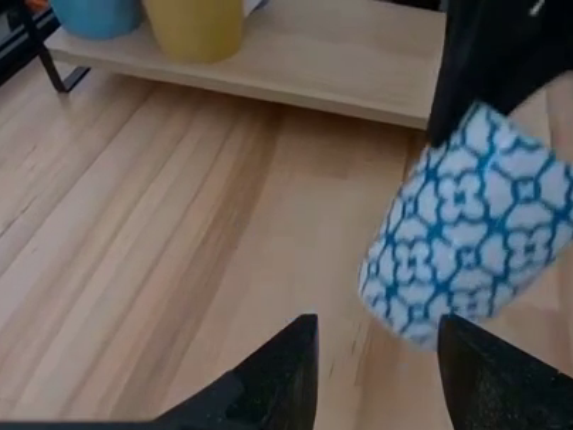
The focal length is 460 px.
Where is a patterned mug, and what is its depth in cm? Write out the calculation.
Location: (492, 206)
Endpoints: (377, 317), (546, 148)
Size in pixels = √((546 − 377)² + (317 − 148)²) = 239 px
Actual size ≈ 10.5 cm
Depth = focal length × actual size / size in pixels = 460 × 10.5 / 239 = 20.2 cm
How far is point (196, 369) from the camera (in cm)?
28.5
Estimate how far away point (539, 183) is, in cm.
17.9
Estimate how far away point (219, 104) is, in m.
0.44
